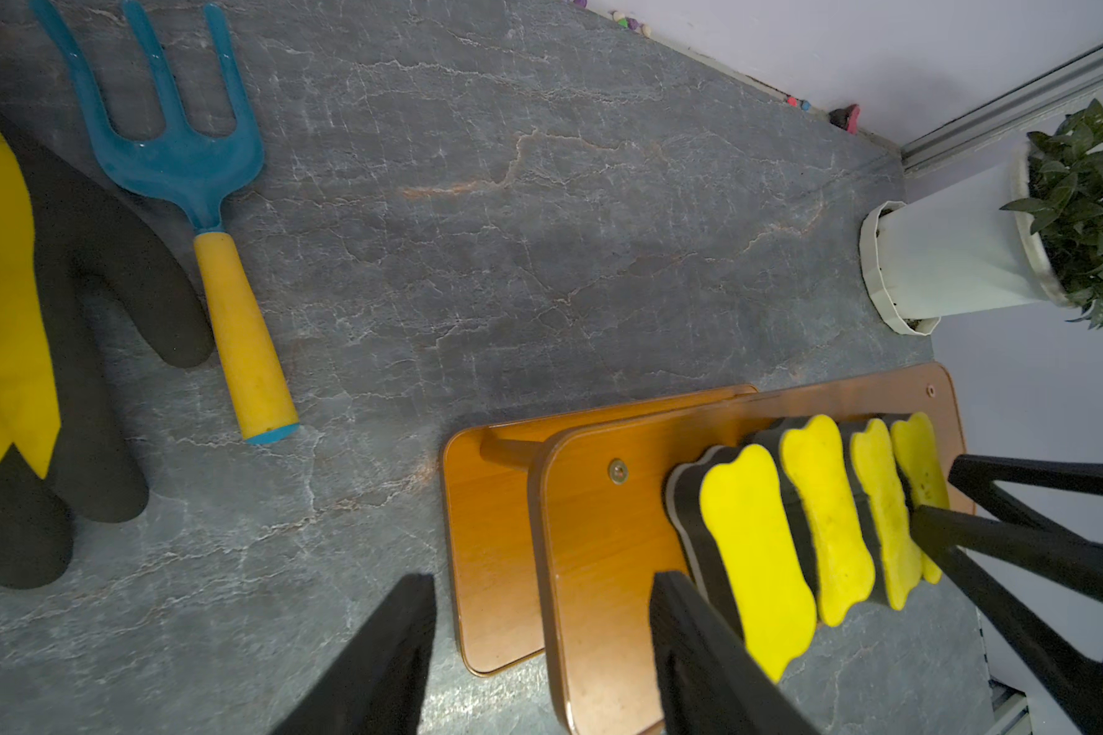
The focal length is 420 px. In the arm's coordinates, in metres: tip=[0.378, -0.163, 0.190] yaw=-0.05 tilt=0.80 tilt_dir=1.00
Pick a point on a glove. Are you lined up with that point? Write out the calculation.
Glove: at (78, 469)
Where the gripper would land if it went straight down: (402, 507)
Offset right in the image ≈ -0.134 m
Offset up in the image ≈ 0.023 m
Image right, in the arm's axes = (cos(yaw), sin(yaw)) = (cos(-0.05), sin(-0.05)) = (0.999, -0.050)
Image up, in the arm's axes = (-sin(yaw), cos(yaw)) = (0.050, 0.999)
Move = offset right × image right + offset up × image up = -0.134 × (0.999, -0.050) + 0.023 × (0.050, 0.999) = (-0.133, 0.030) m
New position = tip + move = (0.378, -0.163) + (-0.133, 0.030) = (0.245, -0.133) m
Length of the move = √((-0.133)² + 0.030²) = 0.136 m
Lined up (within 0.02 m)? 0.136 ≥ 0.02, so no
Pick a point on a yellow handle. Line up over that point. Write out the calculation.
Yellow handle: at (260, 395)
Where the gripper would land if it went straight down: (402, 507)
Offset right in the image ≈ -0.075 m
Offset up in the image ≈ 0.055 m
Image right, in the arm's axes = (cos(yaw), sin(yaw)) = (cos(-0.05), sin(-0.05)) = (0.999, -0.050)
Image up, in the arm's axes = (-sin(yaw), cos(yaw)) = (0.050, 0.999)
Move = offset right × image right + offset up × image up = -0.075 × (0.999, -0.050) + 0.055 × (0.050, 0.999) = (-0.072, 0.059) m
New position = tip + move = (0.378, -0.163) + (-0.072, 0.059) = (0.306, -0.104) m
Length of the move = √((-0.072)² + 0.059²) = 0.093 m
Lined up before moving (within 0.02 m)? 0.093 ≥ 0.02, so no
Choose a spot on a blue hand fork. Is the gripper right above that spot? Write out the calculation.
Blue hand fork: at (185, 167)
Where the gripper would land if it went straight down: (402, 507)
Offset right in the image ≈ -0.120 m
Offset up in the image ≈ 0.163 m
Image right, in the arm's axes = (cos(yaw), sin(yaw)) = (cos(-0.05), sin(-0.05)) = (0.999, -0.050)
Image up, in the arm's axes = (-sin(yaw), cos(yaw)) = (0.050, 0.999)
Move = offset right × image right + offset up × image up = -0.120 × (0.999, -0.050) + 0.163 × (0.050, 0.999) = (-0.112, 0.169) m
New position = tip + move = (0.378, -0.163) + (-0.112, 0.169) = (0.266, 0.006) m
Length of the move = √((-0.112)² + 0.169²) = 0.203 m
Lined up (within 0.02 m)? 0.203 ≥ 0.02, so no
